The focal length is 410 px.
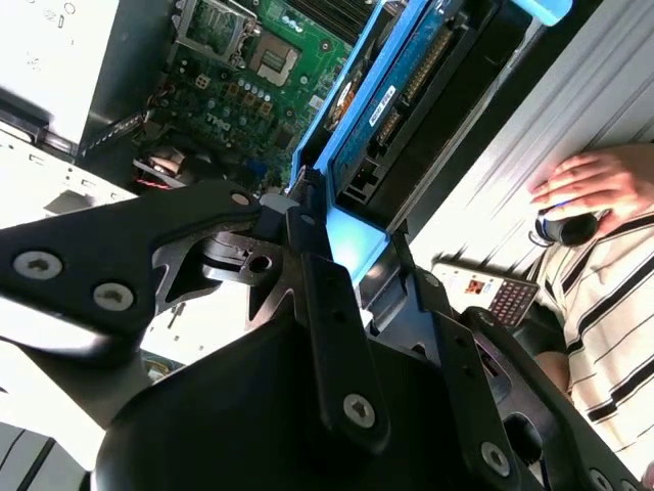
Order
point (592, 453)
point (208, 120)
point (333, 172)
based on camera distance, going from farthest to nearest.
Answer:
point (208, 120) → point (333, 172) → point (592, 453)

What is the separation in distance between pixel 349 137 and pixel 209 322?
1.642ft

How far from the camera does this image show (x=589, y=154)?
1.483 feet

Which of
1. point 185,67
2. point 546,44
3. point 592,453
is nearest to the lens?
point 592,453

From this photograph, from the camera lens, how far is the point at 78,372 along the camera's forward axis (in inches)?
2.47

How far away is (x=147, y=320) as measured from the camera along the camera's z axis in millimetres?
66

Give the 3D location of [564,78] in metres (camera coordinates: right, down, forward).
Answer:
(0.254, -0.175, 0.424)

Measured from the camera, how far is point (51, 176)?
29.8 centimetres

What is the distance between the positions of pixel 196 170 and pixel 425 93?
268 mm

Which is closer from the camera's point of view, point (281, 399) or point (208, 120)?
point (281, 399)

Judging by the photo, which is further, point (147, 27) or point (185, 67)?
point (185, 67)

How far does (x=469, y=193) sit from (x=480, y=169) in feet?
0.106

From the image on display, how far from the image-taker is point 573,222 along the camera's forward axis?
0.462 meters

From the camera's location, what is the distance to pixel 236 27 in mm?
380

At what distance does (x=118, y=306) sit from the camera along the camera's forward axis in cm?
6.5

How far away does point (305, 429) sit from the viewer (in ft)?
0.211

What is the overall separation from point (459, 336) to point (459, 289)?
1.585 ft

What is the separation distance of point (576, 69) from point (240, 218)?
46.3 cm

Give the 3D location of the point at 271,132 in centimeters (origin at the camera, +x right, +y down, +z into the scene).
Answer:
(-5.8, -12.0, 43.7)

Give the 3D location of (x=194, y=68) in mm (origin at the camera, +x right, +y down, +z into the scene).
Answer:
(-130, -175, 402)

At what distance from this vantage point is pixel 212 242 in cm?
10.1

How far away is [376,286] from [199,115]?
358mm

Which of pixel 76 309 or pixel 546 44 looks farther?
pixel 546 44
